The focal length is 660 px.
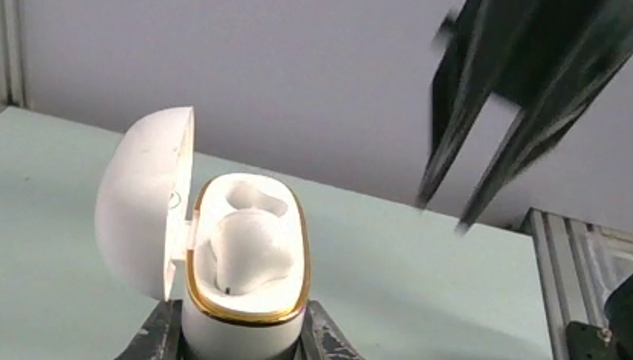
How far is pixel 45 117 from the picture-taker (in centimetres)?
85.3

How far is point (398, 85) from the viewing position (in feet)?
2.735

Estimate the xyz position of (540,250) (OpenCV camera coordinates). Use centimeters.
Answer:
(27.1, 8.8, 82.8)

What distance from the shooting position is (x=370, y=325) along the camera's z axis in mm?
659

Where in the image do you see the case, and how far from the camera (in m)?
(246, 285), 0.113 m

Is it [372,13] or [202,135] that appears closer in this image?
[372,13]

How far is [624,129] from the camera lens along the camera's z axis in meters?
0.827

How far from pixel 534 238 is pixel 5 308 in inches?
24.66

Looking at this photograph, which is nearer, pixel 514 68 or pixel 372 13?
pixel 514 68

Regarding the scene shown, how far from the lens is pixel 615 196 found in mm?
876

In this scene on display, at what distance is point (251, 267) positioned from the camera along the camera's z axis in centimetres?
11.4

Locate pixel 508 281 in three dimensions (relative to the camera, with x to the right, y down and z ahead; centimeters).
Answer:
(21.6, 11.6, 76.6)

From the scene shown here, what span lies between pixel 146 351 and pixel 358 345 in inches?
21.51

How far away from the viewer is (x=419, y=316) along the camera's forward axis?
686 millimetres

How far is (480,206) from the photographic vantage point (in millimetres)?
289

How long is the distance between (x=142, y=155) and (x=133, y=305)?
0.529 meters

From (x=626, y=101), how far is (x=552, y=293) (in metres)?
0.242

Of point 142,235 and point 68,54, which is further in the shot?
point 68,54

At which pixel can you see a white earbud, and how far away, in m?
[249, 241], 0.116 m
